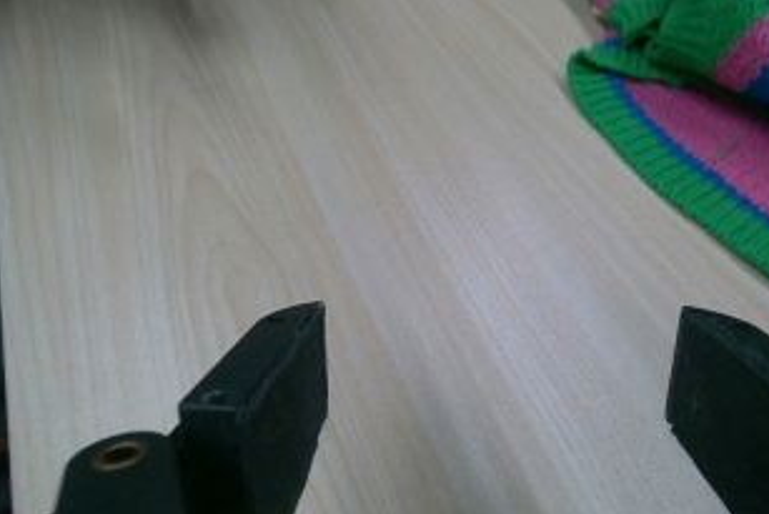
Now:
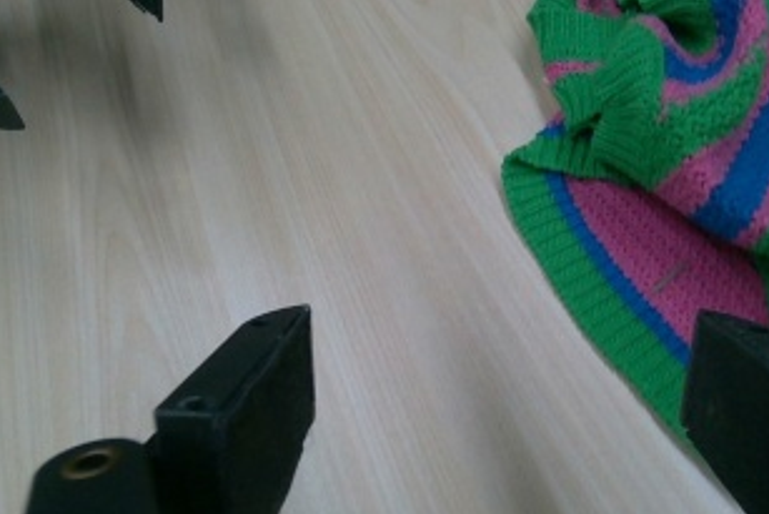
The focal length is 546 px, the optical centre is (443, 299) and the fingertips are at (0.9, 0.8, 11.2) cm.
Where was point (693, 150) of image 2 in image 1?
[763, 13]
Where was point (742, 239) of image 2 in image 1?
out of view
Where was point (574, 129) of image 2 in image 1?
[631, 36]
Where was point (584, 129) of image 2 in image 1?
[640, 37]
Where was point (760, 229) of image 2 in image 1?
out of view
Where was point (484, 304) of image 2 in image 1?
[563, 171]
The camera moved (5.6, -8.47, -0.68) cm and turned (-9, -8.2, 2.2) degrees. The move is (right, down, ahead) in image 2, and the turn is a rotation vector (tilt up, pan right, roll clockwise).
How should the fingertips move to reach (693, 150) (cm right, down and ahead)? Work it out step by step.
Match in image 1: (763, 13)
Lens distortion: small
Corrected for the turn = (763, 13) rotated by (9, 8.2, -2.2) degrees = (909, -166)
Shift in y = -166 - 150 = -316 px
Pixels from centre = -166 - 299 = -465 px
Depth = (focal length * move down - pixels from centre * move ahead) / shift = (546 * (-8.47) - (-465) * (-0.68)) / (-316) = (-4624.62 - 316.2) / (-316) = -4940.82 / (-316) = 15.6 cm
Right of the camera = (x - centre x) * depth / focal length = (693 - 443) * 15.6 / 546 = 7.1 cm
Down from the camera = (y - centre y) * depth / focal length = (150 - 299) * 15.6 / 546 = -4.3 cm
Offset = (right, down, depth) - fingertips = (7.1, -4.3, 15.6) - (0.9, 0.8, 11.2) = (6.2, -5.1, 4.4) cm
If I closed now, would that point be between the fingertips? no
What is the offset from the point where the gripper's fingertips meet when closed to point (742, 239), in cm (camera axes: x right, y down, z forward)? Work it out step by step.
Match in image 1: out of view, so can't triangulate
Depth: about 16.2 cm
Right of the camera = (x - centre x) * depth / focal length = (742 - 443) * 16.2 / 546 = 8.9 cm
Down from the camera = (y - centre y) * depth / focal length = (239 - 299) * 16.2 / 546 = -1.8 cm
Offset = (right, down, depth) - fingertips = (8.9, -1.8, 16.2) - (0.9, 0.8, 11.2) = (8.0, -2.6, 5.0) cm
If I closed now, would that point be between the fingertips? no
